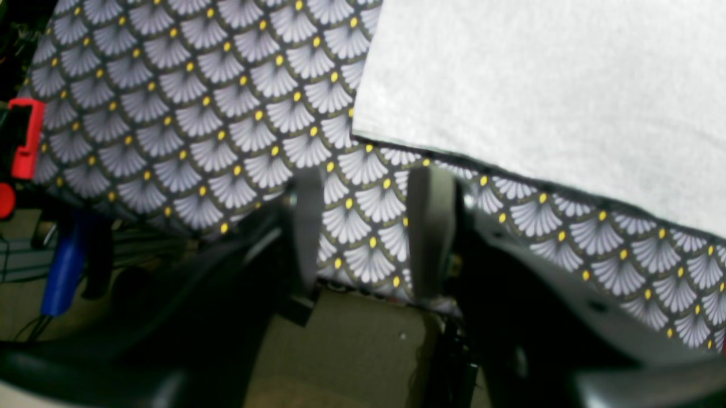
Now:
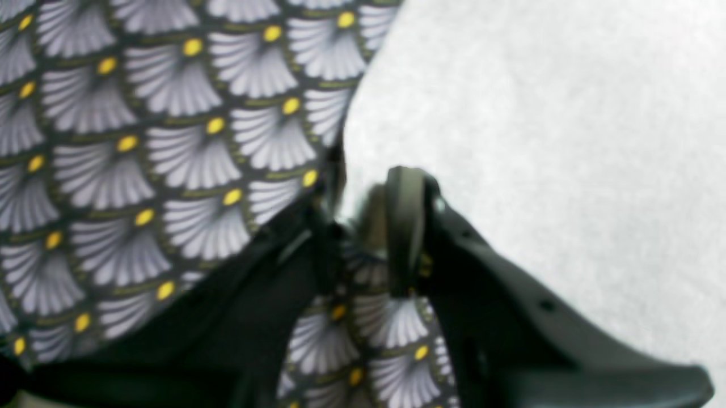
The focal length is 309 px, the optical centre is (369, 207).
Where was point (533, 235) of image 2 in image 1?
[498, 115]
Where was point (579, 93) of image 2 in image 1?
[509, 20]
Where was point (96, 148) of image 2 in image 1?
[247, 119]
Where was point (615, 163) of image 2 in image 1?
[548, 56]
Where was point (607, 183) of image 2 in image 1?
[545, 70]
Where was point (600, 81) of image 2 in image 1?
[523, 8]
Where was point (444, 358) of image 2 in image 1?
hidden
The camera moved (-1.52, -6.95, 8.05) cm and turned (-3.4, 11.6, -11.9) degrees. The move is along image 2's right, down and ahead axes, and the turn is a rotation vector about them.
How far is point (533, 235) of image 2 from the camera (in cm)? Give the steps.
Match in image 1: (498, 115)
Lens distortion: small
Corrected for the turn = (498, 115) rotated by (3.4, -11.6, 11.9) degrees = (448, 123)
Shift in y = 123 - 235 = -112 px
Pixels from centre = 123 - 207 = -84 px
Depth = (focal length × move down - pixels from centre × move ahead) / shift = (309 × (-6.95) - (-84) × 8.05) / (-112) = (-2147.55 - (-676.2)) / (-112) = -1471.35 / (-112) = 13.1 cm
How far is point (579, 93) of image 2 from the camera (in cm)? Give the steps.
Match in image 1: (509, 20)
Lens distortion: small
Corrected for the turn = (509, 20) rotated by (3.4, -11.6, 11.9) degrees = (478, 36)
Shift in x = 478 - 579 = -101 px
Pixels from centre = 478 - 369 = 109 px
Depth = (focal length × move right - pixels from centre × move ahead) / shift = (309 × (-1.52) - 109 × 8.05) / (-101) = (-469.68 - 877.45) / (-101) = -1347.13 / (-101) = 13.3 cm
